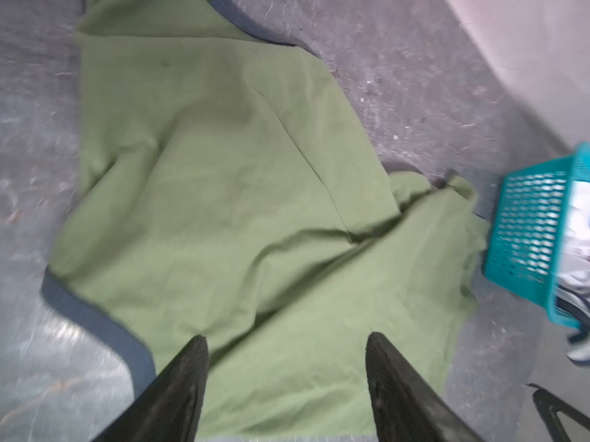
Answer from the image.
3D dist pixel (x=557, y=93) to pixel (x=409, y=330): 52 cm
distance between pixel (x=5, y=31) and pixel (x=256, y=195): 21 cm
farther object (pixel (x=409, y=330) | pixel (x=51, y=68)): pixel (x=409, y=330)
farther from camera (pixel (x=256, y=195) vs pixel (x=162, y=179)): pixel (x=256, y=195)
foreground pick, pixel (x=557, y=93) vs pixel (x=5, y=31): pixel (x=5, y=31)
pixel (x=478, y=262) depth: 47 cm
